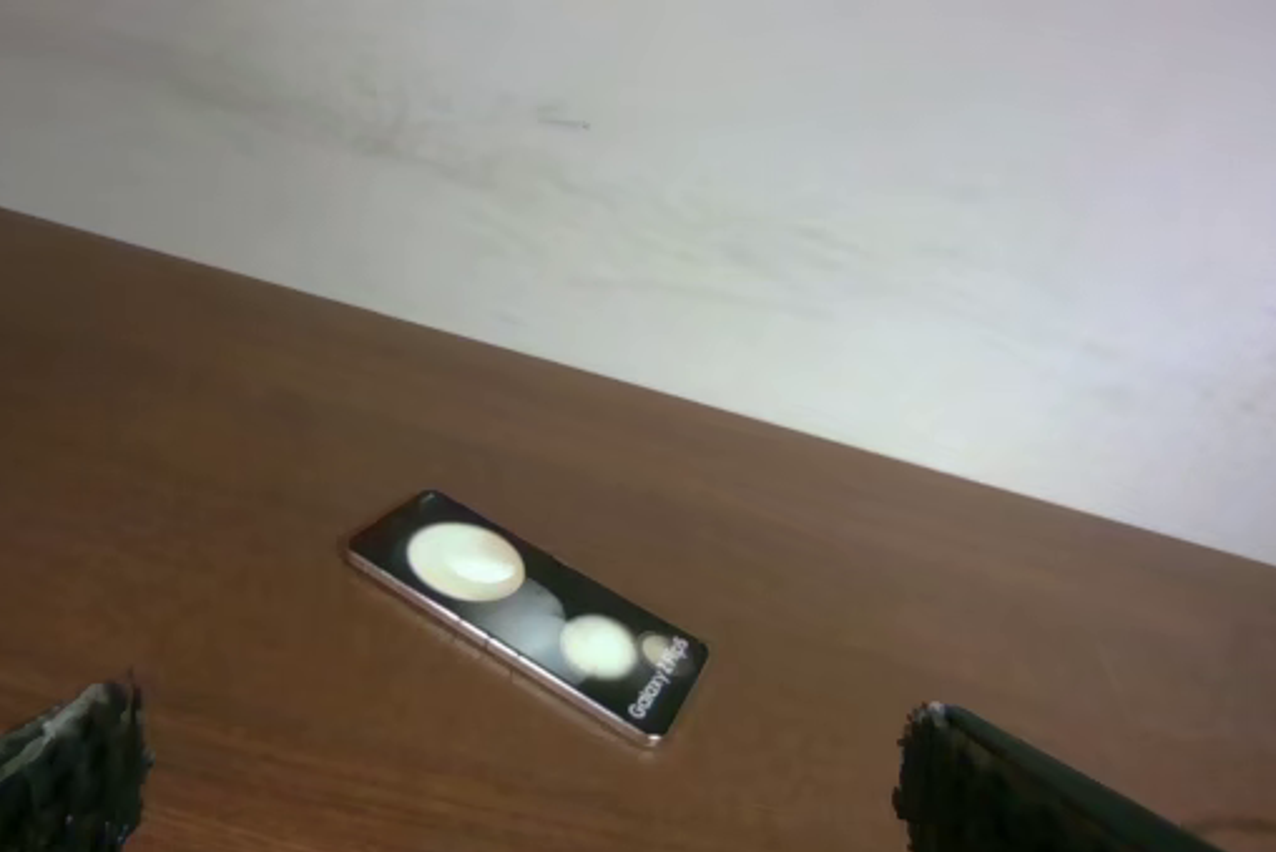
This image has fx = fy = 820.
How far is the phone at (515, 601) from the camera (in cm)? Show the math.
Real size ≈ 16.4 cm
Endpoints: (379, 521), (684, 701)
Apparent size = √((684 - 379)² + (701 - 521)²) = 354 px
Distance = focal length × real size / apparent size = 820 × 16.4 / 354 = 38.0 cm
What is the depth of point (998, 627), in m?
0.472
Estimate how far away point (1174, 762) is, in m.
0.405
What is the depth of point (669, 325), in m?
0.603
